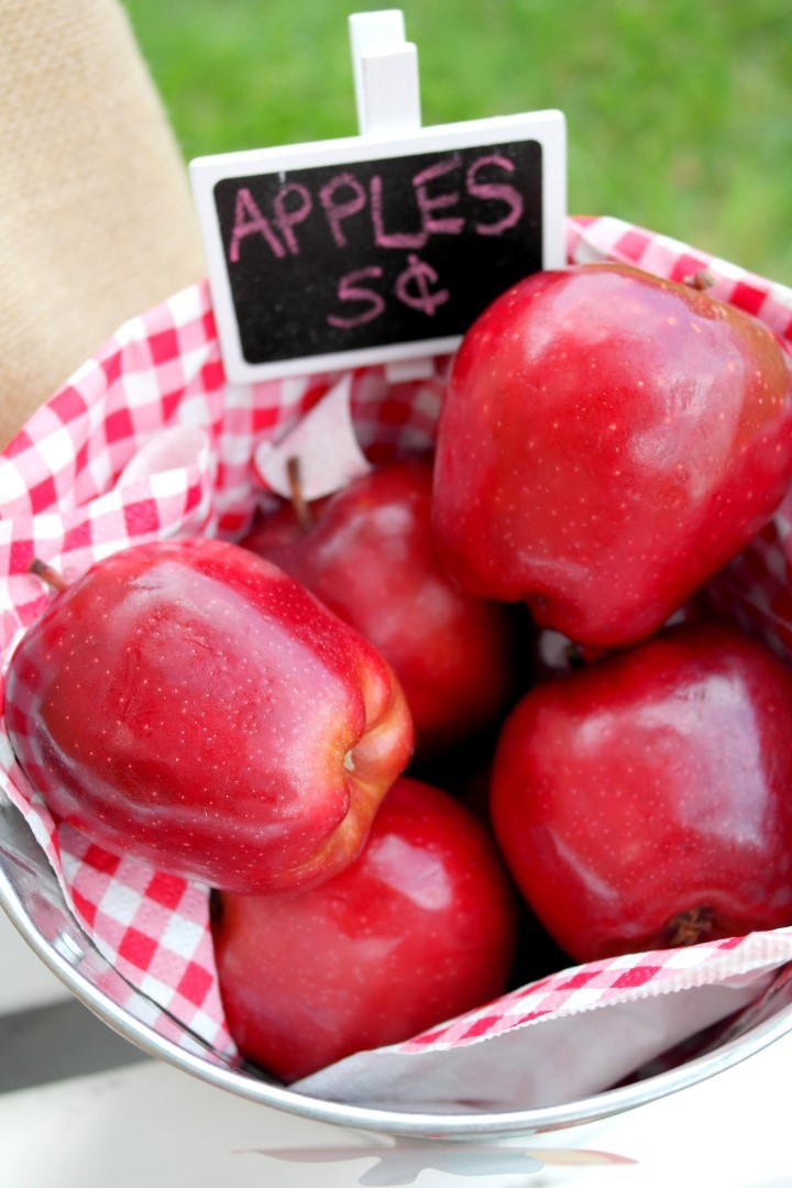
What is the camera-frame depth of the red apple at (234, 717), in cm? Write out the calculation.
Edge pixels: (25, 633), (375, 817)
Actual size across the line of sight ~ 8.4 cm
Apparent size = sqrt((375 - 25)**2 + (817 - 633)**2) = 395 px
Focal length ~ 1750 px
Distance from the camera = focal length * actual size / apparent size = 1750 * 8.4 / 395 = 37.2 cm
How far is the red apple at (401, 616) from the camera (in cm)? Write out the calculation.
Edge pixels: (282, 506), (473, 731)
Actual size across the line of sight ~ 7.1 cm
Apparent size = sqrt((473 - 282)**2 + (731 - 506)**2) = 295 px
Distance from the camera = focal length * actual size / apparent size = 1750 * 7.1 / 295 = 42.1 cm
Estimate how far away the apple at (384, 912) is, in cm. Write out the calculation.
Edge pixels: (220, 993), (501, 864)
Actual size across the line of sight ~ 7.2 cm
Apparent size = sqrt((501 - 220)**2 + (993 - 864)**2) = 309 px
Distance from the camera = focal length * actual size / apparent size = 1750 * 7.2 / 309 = 40.8 cm
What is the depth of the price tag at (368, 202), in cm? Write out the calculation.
Edge pixels: (190, 182), (565, 182)
Actual size across the line of sight ~ 9.1 cm
Apparent size = 565 - 190 = 375 px
Distance from the camera = focal length * actual size / apparent size = 1750 * 9.1 / 375 = 42.5 cm
